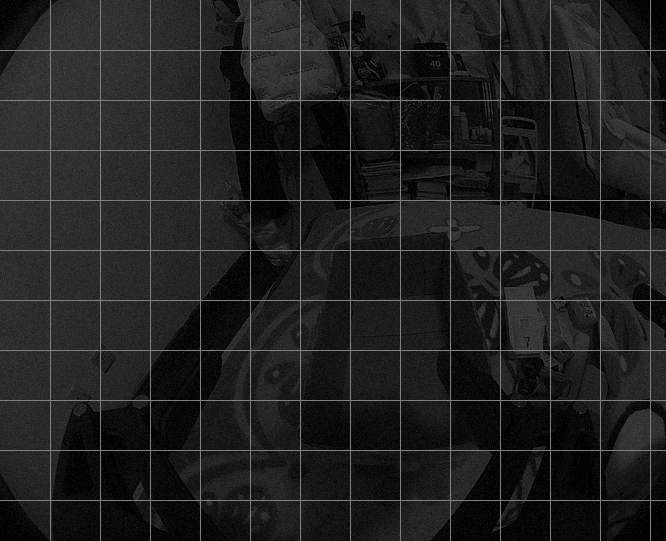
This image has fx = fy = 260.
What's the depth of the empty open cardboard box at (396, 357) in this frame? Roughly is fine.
Roughly 305 millimetres
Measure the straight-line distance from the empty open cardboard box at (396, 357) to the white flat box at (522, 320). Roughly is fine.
Roughly 178 millimetres
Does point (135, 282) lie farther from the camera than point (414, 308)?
Yes
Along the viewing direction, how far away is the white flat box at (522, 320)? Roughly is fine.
Roughly 261 millimetres
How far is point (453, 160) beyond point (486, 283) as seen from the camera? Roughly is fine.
Roughly 705 millimetres
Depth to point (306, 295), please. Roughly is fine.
Roughly 459 millimetres
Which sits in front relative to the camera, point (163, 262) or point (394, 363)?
Point (394, 363)
